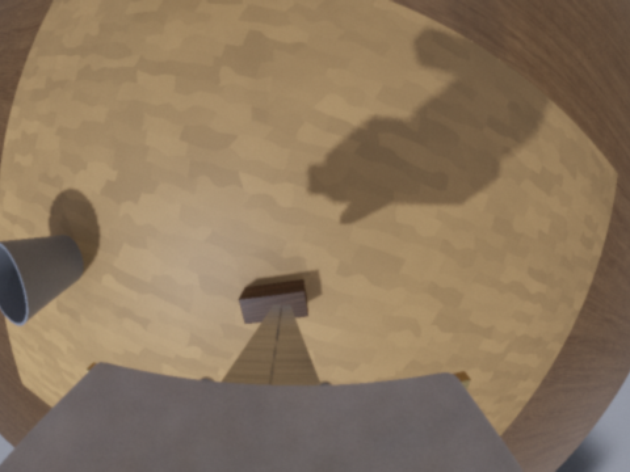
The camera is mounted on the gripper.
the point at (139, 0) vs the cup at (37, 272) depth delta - 25 millimeters.
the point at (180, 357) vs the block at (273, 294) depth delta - 40 millimeters.
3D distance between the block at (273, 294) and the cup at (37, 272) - 234 millimeters.
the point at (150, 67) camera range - 210 millimeters.
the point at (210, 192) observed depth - 240 millimeters.
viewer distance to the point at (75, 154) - 220 millimeters.
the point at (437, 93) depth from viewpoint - 232 millimeters.
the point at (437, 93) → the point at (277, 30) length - 167 millimeters.
